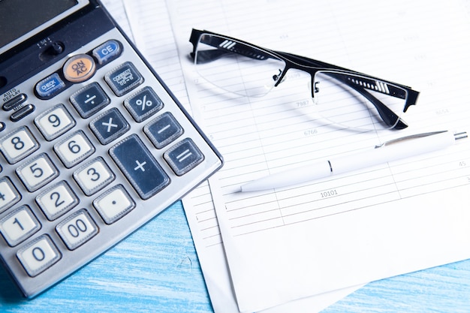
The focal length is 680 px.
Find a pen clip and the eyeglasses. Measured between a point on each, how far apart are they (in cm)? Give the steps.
Pen clip: at (408, 138), depth: about 39.9 cm
Eyeglasses: at (326, 81), depth: about 42.2 cm
Difference across the image: about 5.8 cm
Depth difference = 42.2 - 39.9 = 2.3 cm
Straight-line distance = sqrt(difference across the image^2 + depth difference^2) = sqrt(5.8^2 + 2.3^2) = 6.2 cm
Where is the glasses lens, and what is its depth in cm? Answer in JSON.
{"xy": [358, 101], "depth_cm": 41.8}
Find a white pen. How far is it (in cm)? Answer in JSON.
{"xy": [357, 160], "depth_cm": 39.2}
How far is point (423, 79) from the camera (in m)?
0.42
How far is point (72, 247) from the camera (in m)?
0.35
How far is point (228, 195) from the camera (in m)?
0.39
